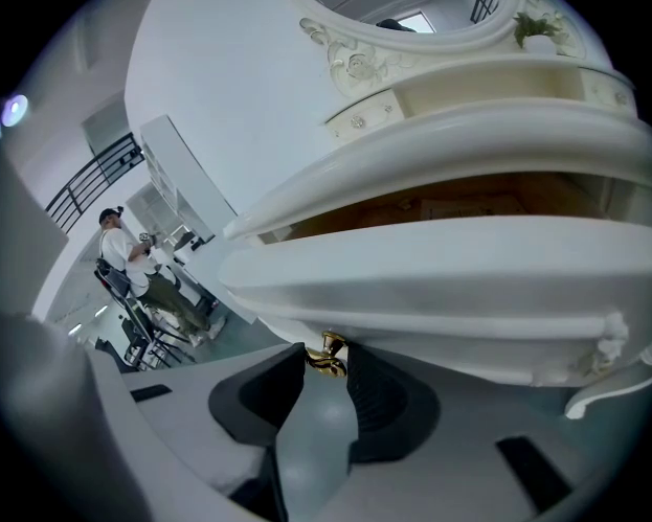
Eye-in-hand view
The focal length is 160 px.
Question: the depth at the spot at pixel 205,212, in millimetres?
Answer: roughly 999 mm

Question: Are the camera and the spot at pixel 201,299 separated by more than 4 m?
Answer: no

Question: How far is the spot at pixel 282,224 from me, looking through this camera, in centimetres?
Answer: roughly 14.3 cm

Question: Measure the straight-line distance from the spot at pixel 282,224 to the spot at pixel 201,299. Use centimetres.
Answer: roughly 282.2 cm

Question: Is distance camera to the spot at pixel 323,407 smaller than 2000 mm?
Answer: yes

